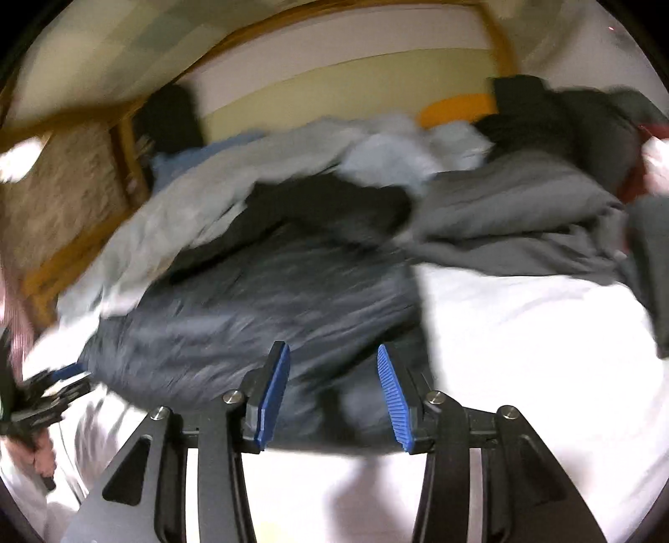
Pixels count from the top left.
(1) Estimate depth: the point at (304,285). Give it in millimeters. No need to be exact. Just the number.
Solution: 314
(2) Need depth of the point at (213,139) from the camera. Give it in millimeters. No need to be exact. Just the number.
Solution: 1042
(3) Guess how far the point at (480,136) is from the lens. Give it in millimeters. No need to be exact. Just the number.
Solution: 607
